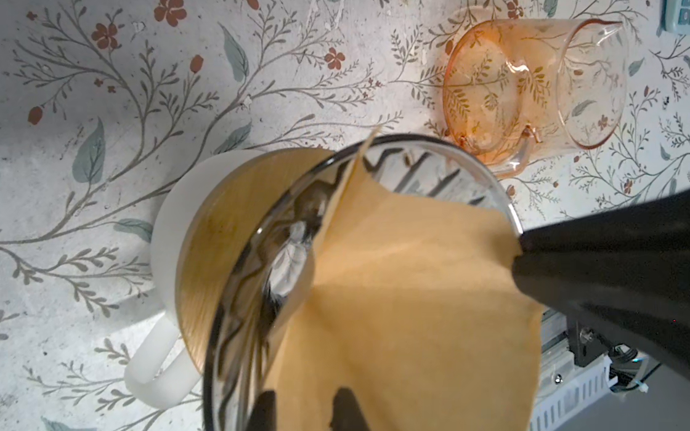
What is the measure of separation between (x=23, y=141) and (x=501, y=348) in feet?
0.724

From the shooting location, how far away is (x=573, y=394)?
0.467 meters

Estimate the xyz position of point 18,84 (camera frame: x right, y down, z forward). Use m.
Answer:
(-0.156, -0.059, 0.179)

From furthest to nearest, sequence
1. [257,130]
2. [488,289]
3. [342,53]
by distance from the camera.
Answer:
[342,53] → [257,130] → [488,289]

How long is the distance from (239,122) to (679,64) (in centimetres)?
52.4

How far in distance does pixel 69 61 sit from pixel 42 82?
16 millimetres

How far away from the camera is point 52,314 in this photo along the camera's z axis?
20.3cm

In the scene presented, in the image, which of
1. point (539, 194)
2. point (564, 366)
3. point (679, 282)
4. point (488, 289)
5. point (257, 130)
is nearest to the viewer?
point (679, 282)

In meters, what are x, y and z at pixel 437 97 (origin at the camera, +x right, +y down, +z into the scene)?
(0.069, -0.086, 0.320)

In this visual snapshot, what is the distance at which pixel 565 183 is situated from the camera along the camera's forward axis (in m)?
0.419

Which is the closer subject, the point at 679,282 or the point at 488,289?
the point at 679,282

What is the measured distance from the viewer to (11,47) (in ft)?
0.574

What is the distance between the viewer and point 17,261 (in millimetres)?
191

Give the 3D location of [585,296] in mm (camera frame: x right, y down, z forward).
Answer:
(56, 17, 107)

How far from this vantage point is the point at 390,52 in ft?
0.951

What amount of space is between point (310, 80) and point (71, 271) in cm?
17.0

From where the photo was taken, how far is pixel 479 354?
142 mm

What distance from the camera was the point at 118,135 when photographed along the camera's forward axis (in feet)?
0.675

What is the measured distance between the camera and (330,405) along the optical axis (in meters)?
0.136

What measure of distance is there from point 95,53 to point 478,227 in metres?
0.195

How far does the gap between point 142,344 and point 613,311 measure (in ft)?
0.664

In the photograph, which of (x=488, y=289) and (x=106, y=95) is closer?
(x=488, y=289)
